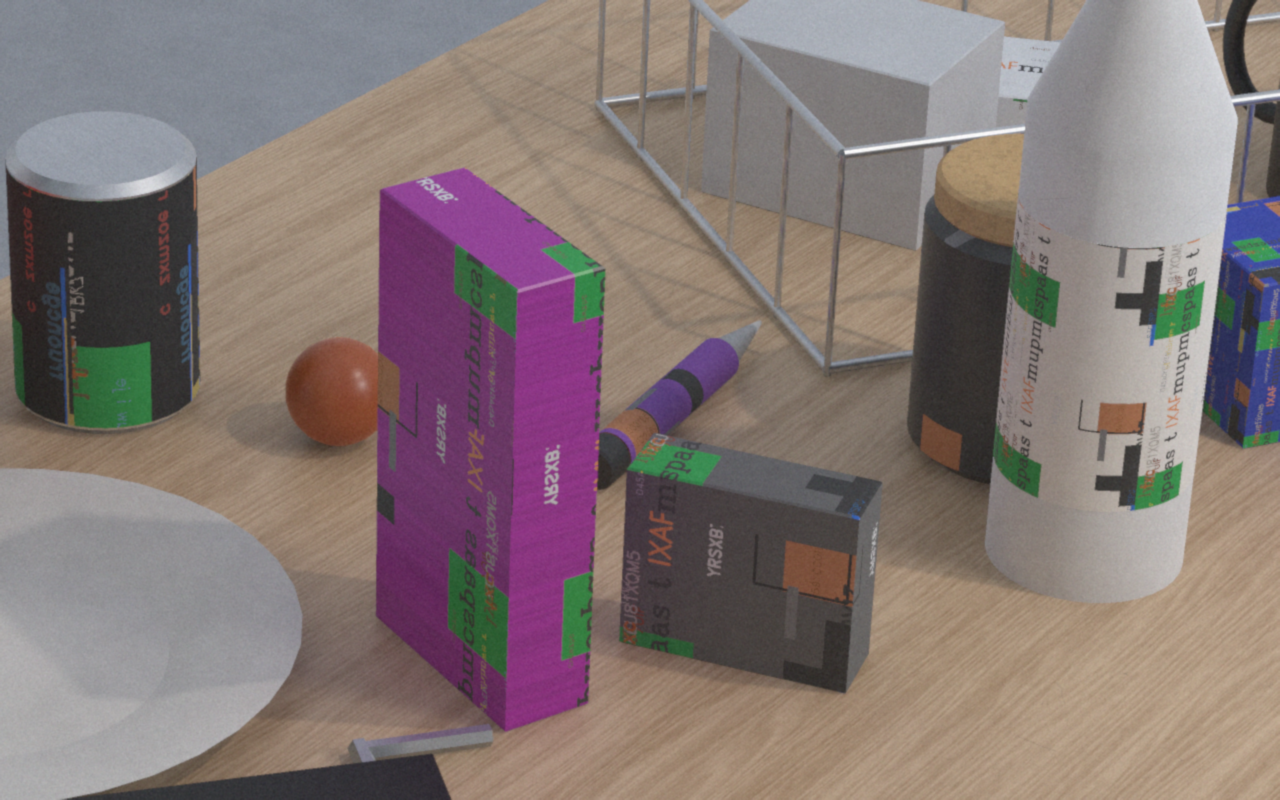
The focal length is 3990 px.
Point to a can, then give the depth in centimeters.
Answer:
(104, 271), 154.3 centimeters

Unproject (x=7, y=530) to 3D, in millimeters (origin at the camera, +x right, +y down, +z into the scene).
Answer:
(-237, 49, 1499)

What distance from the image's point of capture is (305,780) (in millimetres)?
1344

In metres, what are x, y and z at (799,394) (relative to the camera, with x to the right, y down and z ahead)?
(0.065, -0.002, 1.634)

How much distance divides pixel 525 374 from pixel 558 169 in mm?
475

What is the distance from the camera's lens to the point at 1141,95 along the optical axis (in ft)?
4.622

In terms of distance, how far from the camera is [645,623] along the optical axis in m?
1.456

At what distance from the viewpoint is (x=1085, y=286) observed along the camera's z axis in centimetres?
144.0

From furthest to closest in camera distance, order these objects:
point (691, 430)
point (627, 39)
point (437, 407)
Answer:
point (627, 39) → point (691, 430) → point (437, 407)

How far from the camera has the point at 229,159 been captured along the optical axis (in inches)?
154.43

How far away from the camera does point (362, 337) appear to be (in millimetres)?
1661

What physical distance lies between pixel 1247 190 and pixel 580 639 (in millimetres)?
534

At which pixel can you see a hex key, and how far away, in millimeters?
(421, 743), 1393 millimeters

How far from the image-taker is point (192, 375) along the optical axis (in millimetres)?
1595

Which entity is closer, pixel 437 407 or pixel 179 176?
pixel 437 407

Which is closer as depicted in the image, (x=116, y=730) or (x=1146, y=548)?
(x=116, y=730)

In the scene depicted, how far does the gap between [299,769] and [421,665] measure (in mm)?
79

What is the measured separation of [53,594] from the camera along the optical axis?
4.825 ft

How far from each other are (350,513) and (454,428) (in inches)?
6.43
